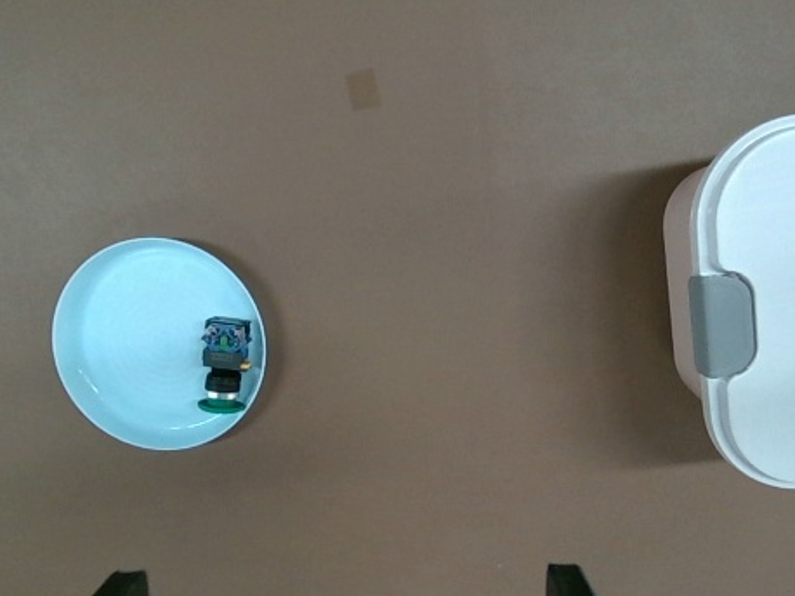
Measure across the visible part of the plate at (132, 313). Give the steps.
Physical size ≈ 18.4 cm
Opposite edges: (158, 238), (158, 449)
Size in the image = 449 − 238 = 211 px
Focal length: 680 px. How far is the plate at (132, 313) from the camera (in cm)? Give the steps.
Depth = focal length × physical size ÷ size in the image = 680 × 18.4 ÷ 211 = 59.3 cm
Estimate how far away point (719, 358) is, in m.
0.416
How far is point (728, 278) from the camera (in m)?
0.408
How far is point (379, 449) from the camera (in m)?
0.599
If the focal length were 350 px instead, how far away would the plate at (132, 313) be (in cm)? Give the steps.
Depth = focal length × physical size ÷ size in the image = 350 × 18.4 ÷ 211 = 30.5 cm
